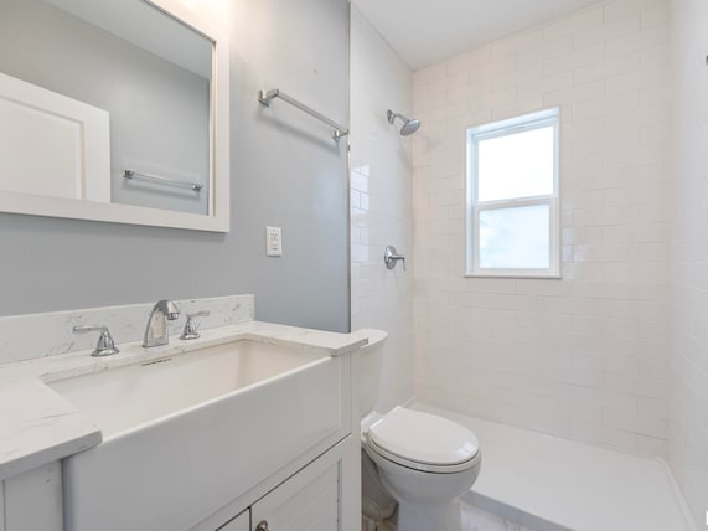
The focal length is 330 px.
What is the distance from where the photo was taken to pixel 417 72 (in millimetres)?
2378

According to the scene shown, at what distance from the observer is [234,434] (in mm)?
618

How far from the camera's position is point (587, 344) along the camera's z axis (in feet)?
5.99

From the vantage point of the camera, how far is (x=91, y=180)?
92cm

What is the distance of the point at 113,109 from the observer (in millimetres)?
975

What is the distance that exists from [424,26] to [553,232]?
145cm

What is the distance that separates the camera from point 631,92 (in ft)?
5.51

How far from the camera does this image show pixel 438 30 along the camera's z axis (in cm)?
199

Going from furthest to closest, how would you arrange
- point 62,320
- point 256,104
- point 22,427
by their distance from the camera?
point 256,104 → point 62,320 → point 22,427

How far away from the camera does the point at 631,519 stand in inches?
51.1

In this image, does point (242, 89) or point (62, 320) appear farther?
point (242, 89)

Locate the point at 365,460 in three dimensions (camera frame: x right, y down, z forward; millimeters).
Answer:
(45, 749, 1279)

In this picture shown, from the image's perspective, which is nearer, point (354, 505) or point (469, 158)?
point (354, 505)

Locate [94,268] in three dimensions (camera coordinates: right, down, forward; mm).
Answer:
(-683, 8, 913)

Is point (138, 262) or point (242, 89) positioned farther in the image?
point (242, 89)

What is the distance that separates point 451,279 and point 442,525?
55.0 inches

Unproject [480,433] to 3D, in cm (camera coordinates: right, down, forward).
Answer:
(77, 101, 198)

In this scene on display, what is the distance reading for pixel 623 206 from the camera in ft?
5.62

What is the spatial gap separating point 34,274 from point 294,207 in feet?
2.82

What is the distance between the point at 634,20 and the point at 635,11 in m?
0.04

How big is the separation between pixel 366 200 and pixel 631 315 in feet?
5.10

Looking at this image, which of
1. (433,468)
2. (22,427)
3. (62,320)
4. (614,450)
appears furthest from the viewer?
(614,450)

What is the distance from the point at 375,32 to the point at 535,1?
2.90ft
